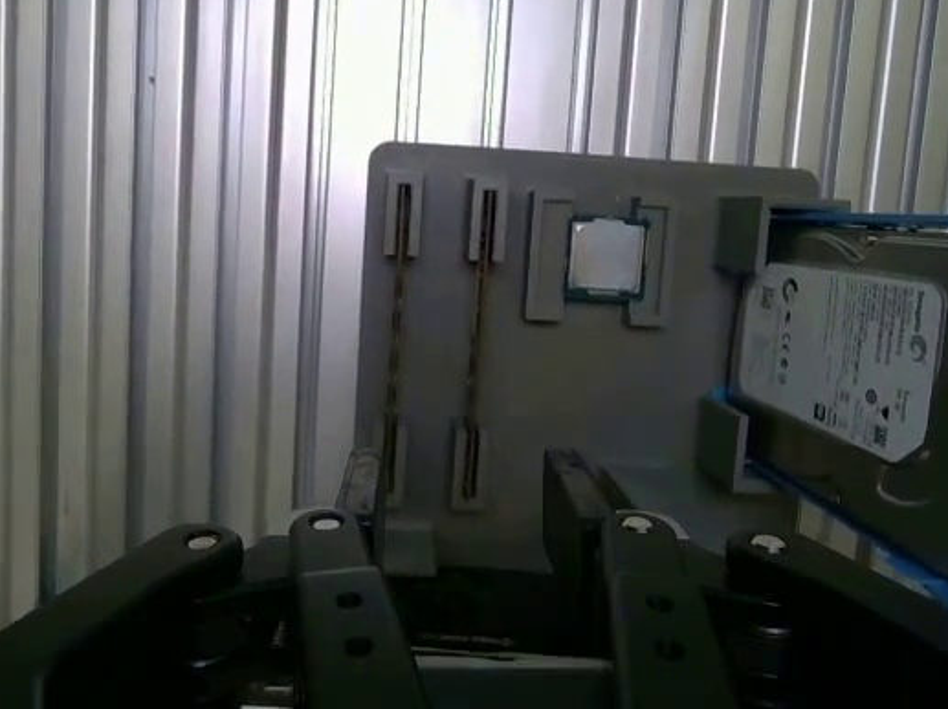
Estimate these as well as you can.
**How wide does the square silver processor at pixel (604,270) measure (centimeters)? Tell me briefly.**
The square silver processor at pixel (604,270) has a width of 3 cm.

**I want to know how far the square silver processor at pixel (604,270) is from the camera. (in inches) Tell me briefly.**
The distance between the lens and the square silver processor at pixel (604,270) is 12 in.

